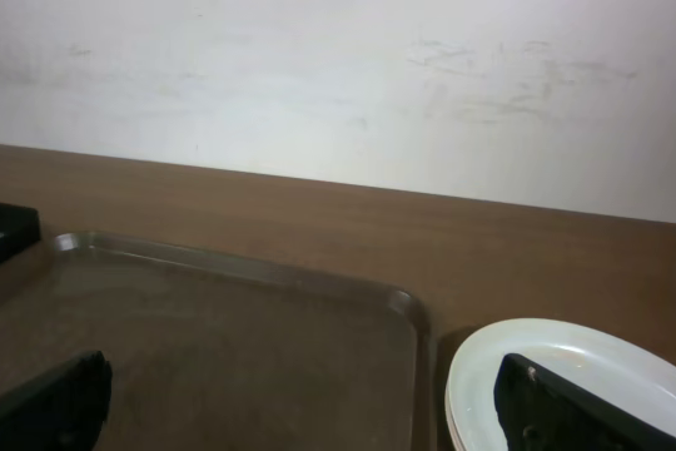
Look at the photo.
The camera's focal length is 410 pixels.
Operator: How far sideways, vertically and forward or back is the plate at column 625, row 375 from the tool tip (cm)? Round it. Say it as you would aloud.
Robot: twenty-four centimetres right, sixteen centimetres down and sixteen centimetres forward
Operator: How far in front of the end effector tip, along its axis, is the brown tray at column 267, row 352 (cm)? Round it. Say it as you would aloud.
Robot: eighteen centimetres
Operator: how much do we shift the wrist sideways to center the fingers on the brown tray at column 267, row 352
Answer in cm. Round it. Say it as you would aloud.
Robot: three centimetres left
